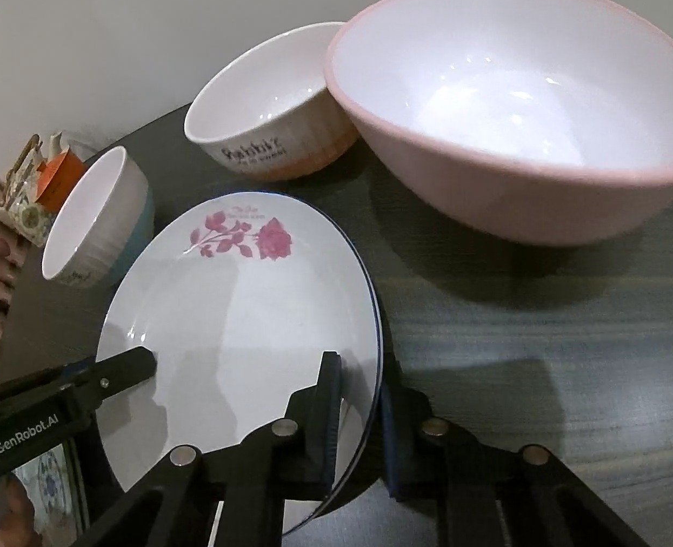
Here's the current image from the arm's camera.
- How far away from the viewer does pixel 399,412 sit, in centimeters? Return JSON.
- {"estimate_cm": 8.3}
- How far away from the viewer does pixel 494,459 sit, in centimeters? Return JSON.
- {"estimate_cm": 6.3}
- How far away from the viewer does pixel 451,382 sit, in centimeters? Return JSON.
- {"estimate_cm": 11.8}
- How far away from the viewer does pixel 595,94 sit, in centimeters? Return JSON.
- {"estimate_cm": 10.9}
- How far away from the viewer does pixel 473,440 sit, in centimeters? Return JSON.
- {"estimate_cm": 6.7}
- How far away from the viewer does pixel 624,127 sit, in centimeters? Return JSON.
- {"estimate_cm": 10.1}
